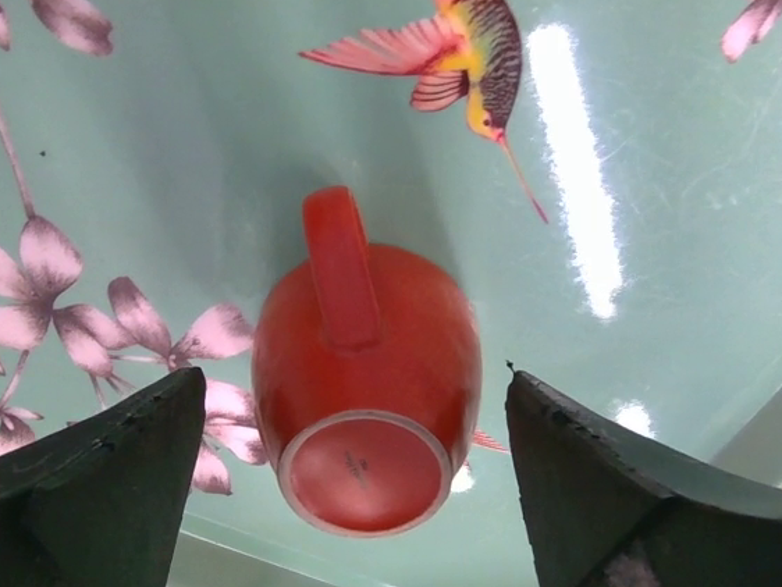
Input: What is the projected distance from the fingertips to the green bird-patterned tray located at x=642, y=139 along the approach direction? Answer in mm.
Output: 47 millimeters
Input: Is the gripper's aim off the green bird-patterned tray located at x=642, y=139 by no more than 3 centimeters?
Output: No
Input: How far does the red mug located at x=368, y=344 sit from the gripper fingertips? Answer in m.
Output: 0.022 meters
